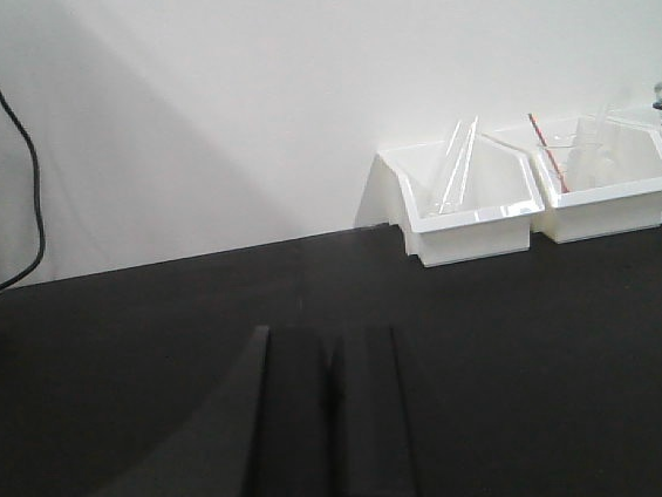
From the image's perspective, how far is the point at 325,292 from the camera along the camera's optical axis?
68.6 cm

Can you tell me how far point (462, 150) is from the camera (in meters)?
0.859

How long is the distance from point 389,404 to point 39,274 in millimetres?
923

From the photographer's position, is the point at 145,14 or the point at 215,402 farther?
the point at 145,14

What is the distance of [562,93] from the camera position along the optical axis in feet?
2.850

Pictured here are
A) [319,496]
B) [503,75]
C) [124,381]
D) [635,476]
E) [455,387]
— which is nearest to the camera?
[319,496]

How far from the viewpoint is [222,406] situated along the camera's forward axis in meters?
0.091

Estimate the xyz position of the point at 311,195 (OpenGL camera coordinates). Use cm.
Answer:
(-3.0, 8.3, -88.9)

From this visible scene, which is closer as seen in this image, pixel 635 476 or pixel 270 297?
pixel 635 476

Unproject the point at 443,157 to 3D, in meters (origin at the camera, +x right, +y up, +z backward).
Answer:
(0.171, 0.138, -0.871)

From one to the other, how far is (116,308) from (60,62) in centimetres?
35.5

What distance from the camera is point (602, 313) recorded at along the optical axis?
0.541 metres

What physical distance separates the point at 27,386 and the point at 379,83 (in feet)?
1.928

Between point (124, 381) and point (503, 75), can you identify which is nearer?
point (124, 381)

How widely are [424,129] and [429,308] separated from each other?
361mm

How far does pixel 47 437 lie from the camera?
48.7 cm

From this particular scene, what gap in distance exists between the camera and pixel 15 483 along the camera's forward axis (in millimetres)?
432

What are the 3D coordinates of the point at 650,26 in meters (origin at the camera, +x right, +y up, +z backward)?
(0.471, 0.327, -0.845)

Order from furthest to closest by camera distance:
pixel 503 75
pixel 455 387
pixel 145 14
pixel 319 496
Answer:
pixel 503 75, pixel 145 14, pixel 455 387, pixel 319 496

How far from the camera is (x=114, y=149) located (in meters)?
0.843

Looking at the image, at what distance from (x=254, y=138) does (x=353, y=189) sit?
0.552ft

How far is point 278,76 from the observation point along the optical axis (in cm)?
82.8
